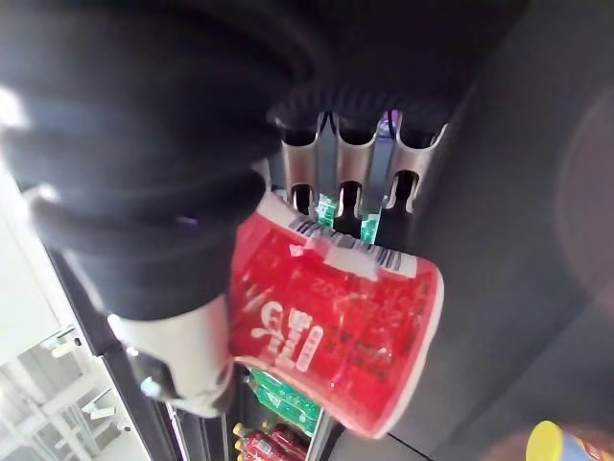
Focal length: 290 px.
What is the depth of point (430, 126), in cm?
9.3
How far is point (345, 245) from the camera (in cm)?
9.8
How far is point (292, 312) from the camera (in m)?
0.089
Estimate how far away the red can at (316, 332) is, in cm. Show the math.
True size ≈ 4.9 cm
Endpoints: (294, 386), (356, 241)
Size in the image = sqrt((356 - 294)^2 + (386 - 241)^2) = 158 px
Distance = focal length * true size / size in the image = 290 * 4.9 / 158 = 9.0 cm
